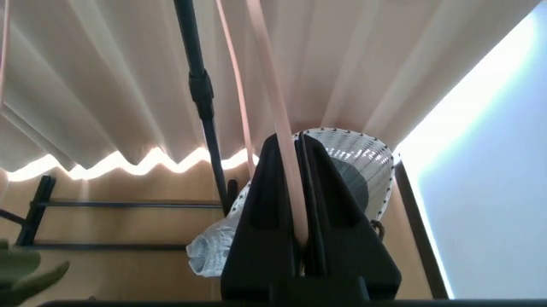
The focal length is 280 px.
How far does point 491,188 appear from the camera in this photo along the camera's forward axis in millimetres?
743

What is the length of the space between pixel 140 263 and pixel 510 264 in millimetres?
1091

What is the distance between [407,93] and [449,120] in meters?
0.152

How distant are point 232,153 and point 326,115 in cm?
41.0

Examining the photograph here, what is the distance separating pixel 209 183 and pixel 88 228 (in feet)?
1.462

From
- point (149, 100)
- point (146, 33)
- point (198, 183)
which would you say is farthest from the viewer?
point (198, 183)

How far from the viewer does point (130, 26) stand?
0.578 metres

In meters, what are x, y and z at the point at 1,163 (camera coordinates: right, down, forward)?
(-0.934, 0.027, 0.930)

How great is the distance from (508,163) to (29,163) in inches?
58.77

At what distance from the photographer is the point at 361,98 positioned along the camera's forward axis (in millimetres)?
908

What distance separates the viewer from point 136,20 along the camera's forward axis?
57.1 cm

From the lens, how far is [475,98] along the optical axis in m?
0.762

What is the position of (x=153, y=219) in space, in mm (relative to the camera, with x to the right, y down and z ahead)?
(-445, 237, 1014)

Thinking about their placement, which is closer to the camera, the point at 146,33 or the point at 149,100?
the point at 146,33

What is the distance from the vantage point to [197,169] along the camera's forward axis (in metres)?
1.120

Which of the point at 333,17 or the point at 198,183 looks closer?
the point at 333,17

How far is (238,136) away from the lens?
104.7 cm

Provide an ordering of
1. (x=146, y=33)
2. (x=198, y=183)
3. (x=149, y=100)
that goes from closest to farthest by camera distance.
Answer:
(x=146, y=33), (x=149, y=100), (x=198, y=183)

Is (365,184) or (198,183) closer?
(365,184)

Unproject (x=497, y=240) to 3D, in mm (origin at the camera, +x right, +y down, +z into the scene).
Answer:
(592, 228, 736)

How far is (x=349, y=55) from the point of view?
0.751 m

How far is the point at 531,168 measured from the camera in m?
0.645

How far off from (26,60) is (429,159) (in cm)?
115.7
